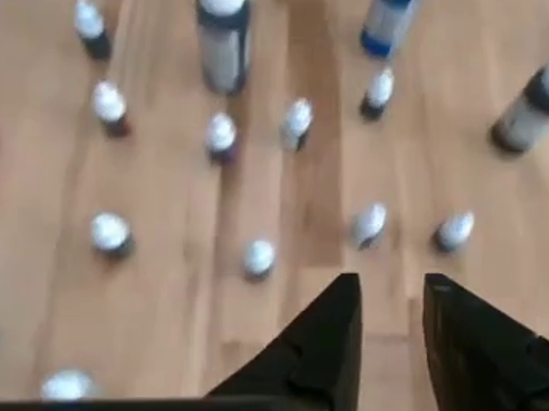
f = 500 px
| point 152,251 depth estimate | 34 centimetres |
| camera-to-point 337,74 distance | 41 centimetres |
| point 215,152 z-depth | 38 centimetres |
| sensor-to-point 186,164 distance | 37 centimetres |
